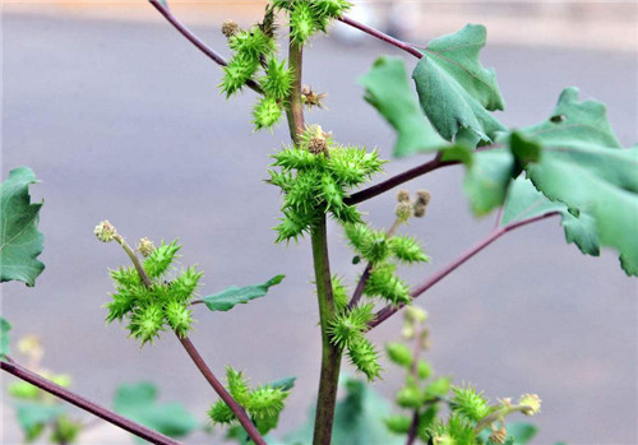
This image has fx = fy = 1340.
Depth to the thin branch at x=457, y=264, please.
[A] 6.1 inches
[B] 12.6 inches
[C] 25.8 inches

[C] 25.8 inches

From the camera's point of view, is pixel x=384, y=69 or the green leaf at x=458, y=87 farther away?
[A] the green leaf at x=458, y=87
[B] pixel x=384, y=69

[A] the green leaf at x=458, y=87

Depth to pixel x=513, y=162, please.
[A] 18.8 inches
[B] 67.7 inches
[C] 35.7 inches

[A] 18.8 inches

